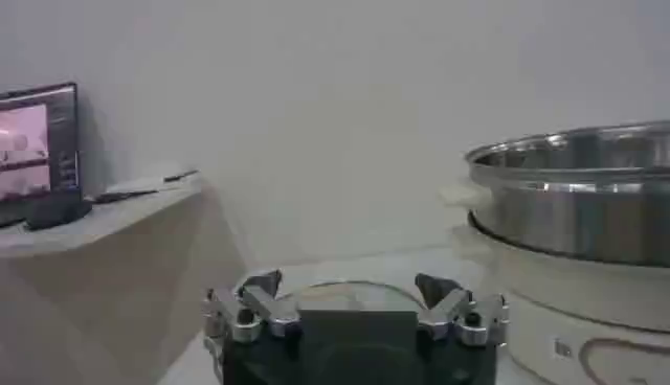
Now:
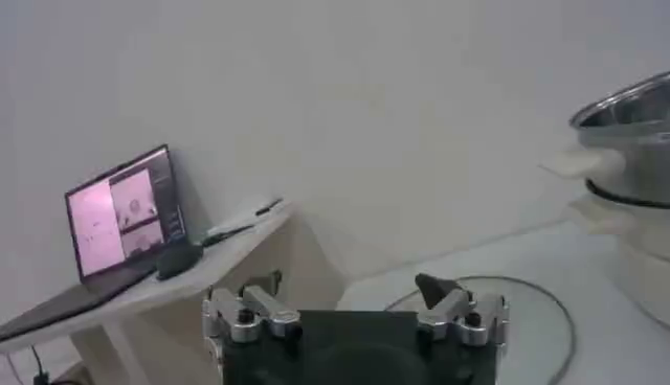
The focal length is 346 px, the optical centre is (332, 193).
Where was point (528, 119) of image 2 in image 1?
[442, 148]
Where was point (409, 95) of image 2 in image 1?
[344, 98]
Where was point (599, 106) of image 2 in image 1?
[492, 149]
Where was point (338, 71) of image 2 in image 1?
[280, 56]
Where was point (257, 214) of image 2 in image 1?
[164, 181]
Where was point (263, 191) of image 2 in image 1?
[177, 159]
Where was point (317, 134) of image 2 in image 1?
[247, 114]
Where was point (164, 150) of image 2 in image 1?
[72, 88]
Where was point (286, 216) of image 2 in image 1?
[196, 190]
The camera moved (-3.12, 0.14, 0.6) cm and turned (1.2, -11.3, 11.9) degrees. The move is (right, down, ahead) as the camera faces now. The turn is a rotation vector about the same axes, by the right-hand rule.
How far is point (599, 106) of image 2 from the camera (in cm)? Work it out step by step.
In image 1: (492, 149)
Lens distortion: small
Without the rotation = (492, 149) rotated by (-1.2, 11.3, -11.9) degrees = (569, 108)
Shift in x = 569 - 599 = -30 px
Pixels from centre = 569 - 332 = 237 px
Depth = (focal length * move right - pixels from centre * move ahead) / shift = (346 * (-3.12) - 237 * 0.6) / (-30) = (-1079.52 - 142.2) / (-30) = -1221.72 / (-30) = 40.7 cm
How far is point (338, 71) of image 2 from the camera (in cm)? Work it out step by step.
In image 1: (280, 56)
Lens distortion: small
Without the rotation = (280, 56) rotated by (-1.2, 11.3, -11.9) degrees = (323, 73)
Shift in x = 323 - 338 = -15 px
Pixels from centre = 323 - 332 = -9 px
Depth = (focal length * move right - pixels from centre * move ahead) / shift = (346 * (-3.12) - (-9) * 0.6) / (-15) = (-1079.52 - (-5.4)) / (-15) = -1074.12 / (-15) = 71.6 cm
